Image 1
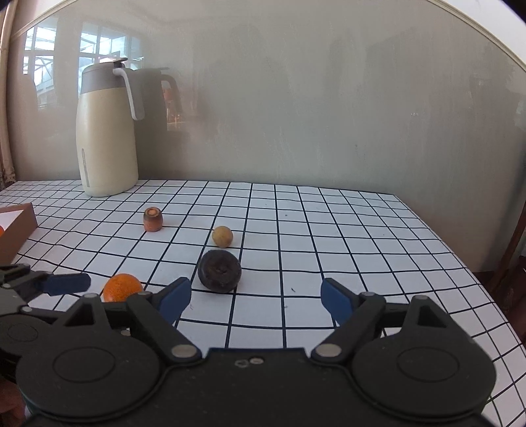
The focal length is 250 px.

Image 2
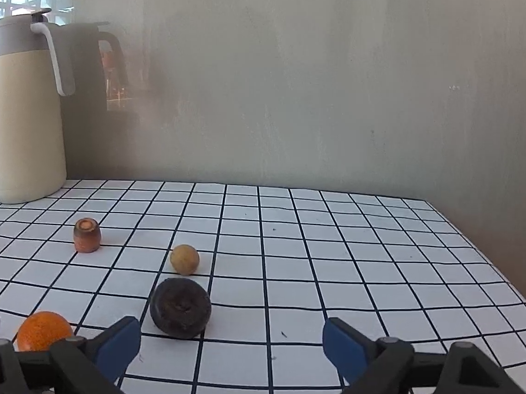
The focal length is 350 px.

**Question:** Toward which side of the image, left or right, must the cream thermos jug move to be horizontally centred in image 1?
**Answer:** right

